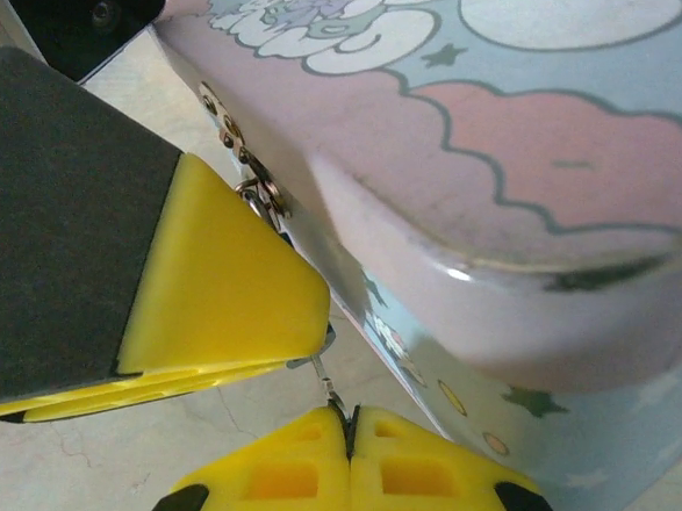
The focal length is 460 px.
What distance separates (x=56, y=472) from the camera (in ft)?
0.708

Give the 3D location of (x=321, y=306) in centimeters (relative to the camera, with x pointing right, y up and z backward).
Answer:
(-0.4, -1.0, -8.7)

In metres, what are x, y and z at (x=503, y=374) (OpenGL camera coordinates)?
(0.018, -0.013, -0.050)

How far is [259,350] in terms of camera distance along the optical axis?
7.3cm

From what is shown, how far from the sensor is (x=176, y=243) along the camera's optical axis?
2.55 inches

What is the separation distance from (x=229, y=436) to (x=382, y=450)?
120mm

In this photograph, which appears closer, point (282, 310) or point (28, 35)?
point (282, 310)

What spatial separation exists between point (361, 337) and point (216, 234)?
0.107 meters

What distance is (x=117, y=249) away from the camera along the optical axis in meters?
0.063

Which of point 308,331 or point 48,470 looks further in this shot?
point 48,470

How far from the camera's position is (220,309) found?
0.068 meters

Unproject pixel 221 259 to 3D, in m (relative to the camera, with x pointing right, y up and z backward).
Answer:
(-0.018, -0.001, -0.069)

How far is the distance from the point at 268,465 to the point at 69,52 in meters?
0.113

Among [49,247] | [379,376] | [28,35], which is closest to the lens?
[49,247]

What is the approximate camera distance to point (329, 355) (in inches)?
6.71

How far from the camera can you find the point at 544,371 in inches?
1.80

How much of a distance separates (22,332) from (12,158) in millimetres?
24

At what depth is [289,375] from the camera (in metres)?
0.175

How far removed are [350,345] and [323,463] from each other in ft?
0.325

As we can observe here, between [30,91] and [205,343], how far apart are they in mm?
44

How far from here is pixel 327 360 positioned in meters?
0.170

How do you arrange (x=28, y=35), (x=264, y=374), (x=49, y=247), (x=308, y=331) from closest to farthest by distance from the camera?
1. (x=49, y=247)
2. (x=308, y=331)
3. (x=28, y=35)
4. (x=264, y=374)

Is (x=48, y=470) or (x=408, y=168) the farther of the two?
(x=48, y=470)
